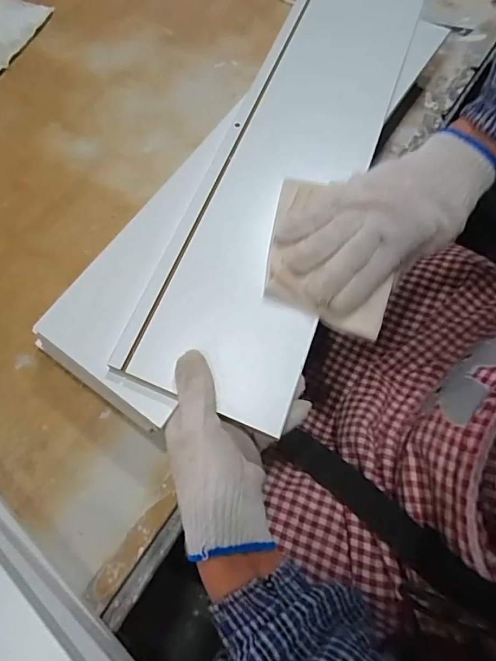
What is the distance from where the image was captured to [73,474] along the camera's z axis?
0.379 metres

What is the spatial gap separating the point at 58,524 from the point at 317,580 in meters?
0.226

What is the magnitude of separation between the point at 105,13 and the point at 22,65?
162mm

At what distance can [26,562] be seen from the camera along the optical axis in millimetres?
328

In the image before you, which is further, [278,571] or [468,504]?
[468,504]

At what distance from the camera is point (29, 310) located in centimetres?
42.6

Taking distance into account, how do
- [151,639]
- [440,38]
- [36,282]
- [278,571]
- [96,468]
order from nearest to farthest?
[278,571], [96,468], [36,282], [440,38], [151,639]

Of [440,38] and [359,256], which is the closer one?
[359,256]

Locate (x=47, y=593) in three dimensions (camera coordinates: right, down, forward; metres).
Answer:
(-0.149, 0.189, 0.320)

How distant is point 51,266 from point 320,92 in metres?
0.505

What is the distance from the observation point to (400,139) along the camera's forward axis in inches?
20.85

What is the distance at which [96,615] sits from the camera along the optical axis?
13.61 inches

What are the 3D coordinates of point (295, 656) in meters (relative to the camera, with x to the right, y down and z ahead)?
(0.022, 0.181, 0.273)

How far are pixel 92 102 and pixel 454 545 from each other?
1.990ft

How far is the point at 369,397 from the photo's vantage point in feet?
1.567

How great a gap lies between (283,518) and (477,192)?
32.9 centimetres

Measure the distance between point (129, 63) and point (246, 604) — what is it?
625 millimetres

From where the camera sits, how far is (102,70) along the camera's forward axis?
0.547 meters

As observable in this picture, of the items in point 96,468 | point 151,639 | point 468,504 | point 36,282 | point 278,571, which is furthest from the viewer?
point 151,639

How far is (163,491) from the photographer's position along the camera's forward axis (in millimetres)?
381

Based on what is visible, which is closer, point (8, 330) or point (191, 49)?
point (8, 330)

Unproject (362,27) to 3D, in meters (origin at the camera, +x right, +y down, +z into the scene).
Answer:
(0.155, -0.422, 0.584)

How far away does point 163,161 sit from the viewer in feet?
1.651
